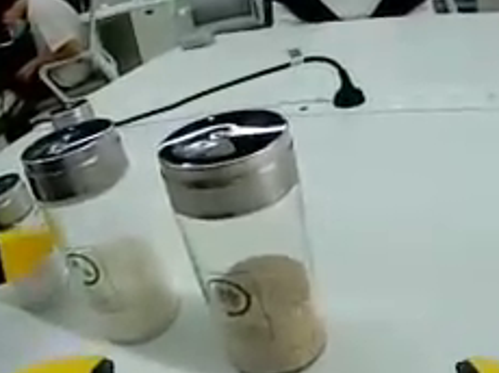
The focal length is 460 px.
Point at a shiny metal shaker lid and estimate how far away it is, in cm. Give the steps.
Location: (228, 165)
Endpoints: (166, 181), (292, 149)
Size in the image = √((292 - 166)² + (181 - 149)²) = 130 px
True size ≈ 4.8 cm
Distance = focal length · true size / size in the image = 460 · 4.8 / 130 = 17.0 cm
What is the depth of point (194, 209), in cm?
16.6
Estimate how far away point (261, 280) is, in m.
0.18
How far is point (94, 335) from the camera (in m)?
0.25
